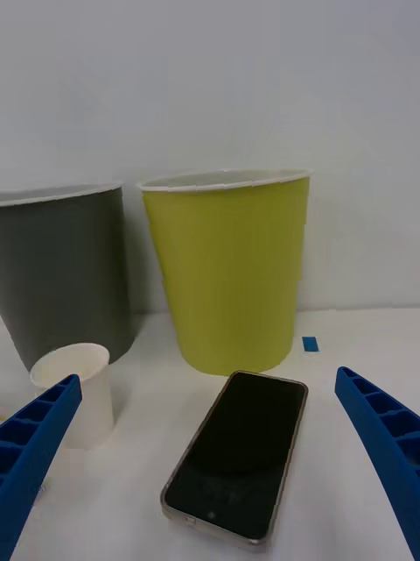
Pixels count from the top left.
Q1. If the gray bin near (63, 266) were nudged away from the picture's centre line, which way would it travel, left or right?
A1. left

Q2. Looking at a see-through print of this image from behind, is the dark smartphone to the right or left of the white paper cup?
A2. left

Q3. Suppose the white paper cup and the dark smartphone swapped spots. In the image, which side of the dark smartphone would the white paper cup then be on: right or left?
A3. right

